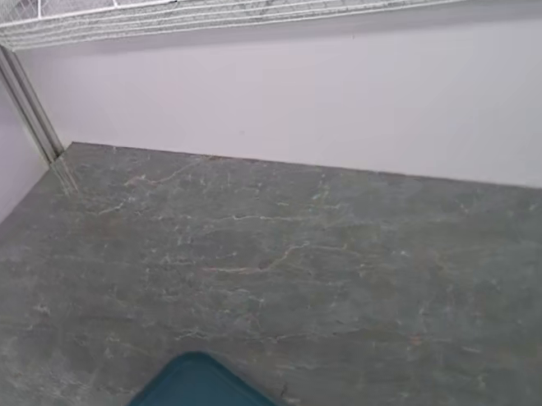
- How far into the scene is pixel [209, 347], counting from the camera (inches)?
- 23.6 inches.
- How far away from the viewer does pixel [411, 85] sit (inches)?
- 25.3 inches.
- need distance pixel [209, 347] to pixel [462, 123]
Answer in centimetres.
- 32.4 centimetres.
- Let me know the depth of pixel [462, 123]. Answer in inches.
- 25.5 inches.
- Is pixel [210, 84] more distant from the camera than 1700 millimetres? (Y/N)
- N.
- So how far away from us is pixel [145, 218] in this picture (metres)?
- 0.770 metres.
